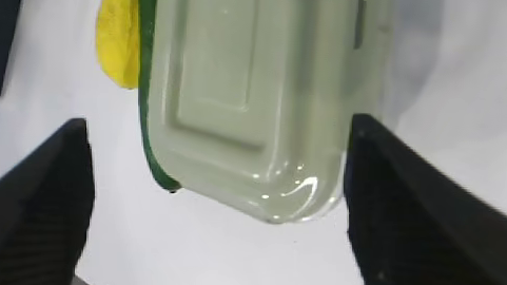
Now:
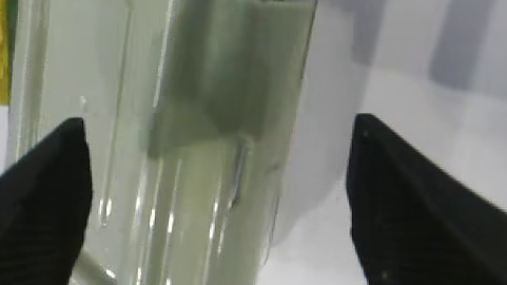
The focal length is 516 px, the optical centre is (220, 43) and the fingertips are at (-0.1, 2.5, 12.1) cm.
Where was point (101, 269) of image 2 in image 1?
[248, 143]
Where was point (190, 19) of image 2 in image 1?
out of view
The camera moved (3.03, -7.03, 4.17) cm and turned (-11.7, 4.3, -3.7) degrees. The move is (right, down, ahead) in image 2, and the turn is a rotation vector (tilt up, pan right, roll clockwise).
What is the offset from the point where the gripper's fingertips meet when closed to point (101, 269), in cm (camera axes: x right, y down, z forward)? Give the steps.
Match in image 1: (248, 143)
Lens distortion: small
Corrected for the turn = (248, 143) rotated by (11.7, -4.3, 3.7) degrees = (206, 37)
Shift in y = 37 − 269 = -232 px
Pixels from centre = 37 − 43 = -6 px
Depth = (focal length × move down − pixels from centre × move ahead) / shift = (516 × (-7.03) − (-6) × 4.17) / (-232) = (-3627.48 − (-25.02)) / (-232) = -3602.46 / (-232) = 15.5 cm
Right of the camera = (x − centre x) × depth / focal length = (101 − 220) × 15.5 / 516 = -3.6 cm
Down from the camera = (y − centre y) × depth / focal length = (269 − 43) × 15.5 / 516 = 6.8 cm
Offset = (right, down, depth) − fingertips = (-3.6, 6.8, 15.5) − (-0.1, 2.5, 12.1) = (-3.5, 4.3, 3.4) cm
Is that point where the fingertips would close? no
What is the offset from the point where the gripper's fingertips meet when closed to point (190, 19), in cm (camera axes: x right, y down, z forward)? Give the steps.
Match in image 1: out of view, so can't triangulate
Depth ≈ 12.3 cm
Right of the camera = (x − centre x) × depth / focal length = (190 − 220) × 12.3 / 516 = -0.7 cm
Down from the camera = (y − centre y) × depth / focal length = (19 − 43) × 12.3 / 516 = -0.6 cm
Offset = (right, down, depth) − fingertips = (-0.7, -0.6, 12.3) − (-0.1, 2.5, 12.1) = (-0.6, -3.1, 0.2) cm
Is that point where the fingertips would close? no
